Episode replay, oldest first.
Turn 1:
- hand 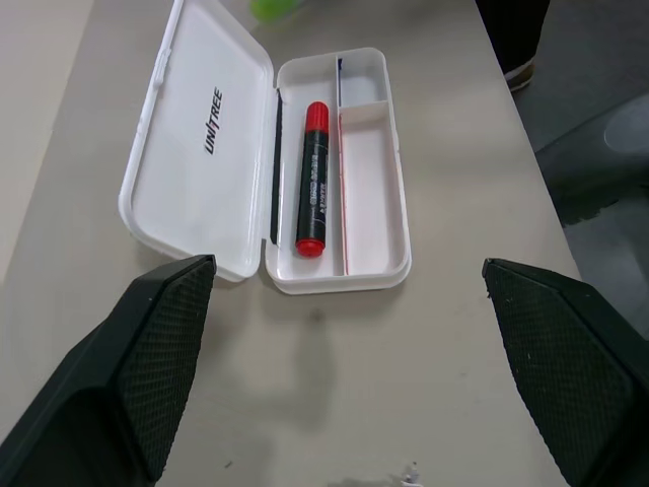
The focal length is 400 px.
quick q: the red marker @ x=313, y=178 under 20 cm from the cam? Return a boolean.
false

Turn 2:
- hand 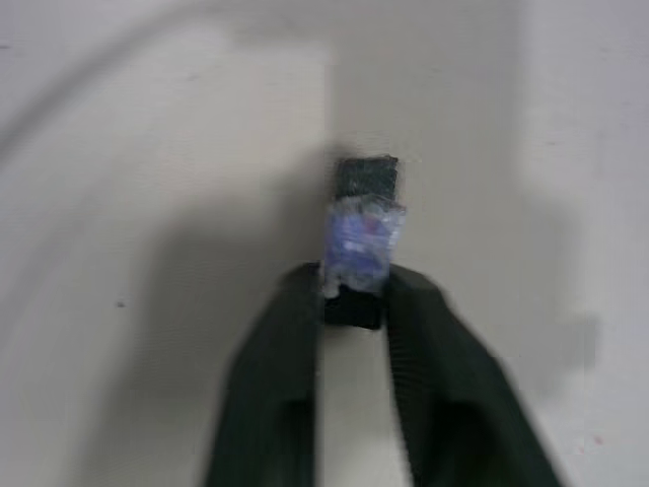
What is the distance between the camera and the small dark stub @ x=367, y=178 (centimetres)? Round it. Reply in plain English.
The camera is separated from the small dark stub @ x=367, y=178 by 9 cm.

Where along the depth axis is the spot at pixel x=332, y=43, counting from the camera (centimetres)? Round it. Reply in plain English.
Relative to the camera, the spot at pixel x=332, y=43 sits at a depth of 10 cm.

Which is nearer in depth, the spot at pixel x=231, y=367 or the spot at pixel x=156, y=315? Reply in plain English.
Looking at the spot at pixel x=231, y=367 and the spot at pixel x=156, y=315, what sits nearer the lens is the spot at pixel x=231, y=367.

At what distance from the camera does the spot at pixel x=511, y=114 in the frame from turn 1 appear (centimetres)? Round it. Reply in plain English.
From the lens, the spot at pixel x=511, y=114 in the frame from turn 1 is about 27 cm away.

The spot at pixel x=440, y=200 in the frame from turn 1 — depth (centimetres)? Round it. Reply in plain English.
The camera sees the spot at pixel x=440, y=200 in the frame from turn 1 at a depth of 26 cm.

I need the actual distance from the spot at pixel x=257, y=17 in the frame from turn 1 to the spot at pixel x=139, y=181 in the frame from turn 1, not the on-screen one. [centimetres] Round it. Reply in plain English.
As the crow flies, the spot at pixel x=257, y=17 in the frame from turn 1 to the spot at pixel x=139, y=181 in the frame from turn 1 is 26 cm.

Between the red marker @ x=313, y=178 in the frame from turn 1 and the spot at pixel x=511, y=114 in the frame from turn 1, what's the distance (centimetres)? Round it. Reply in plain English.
The distance of the red marker @ x=313, y=178 in the frame from turn 1 from the spot at pixel x=511, y=114 in the frame from turn 1 is about 14 cm.

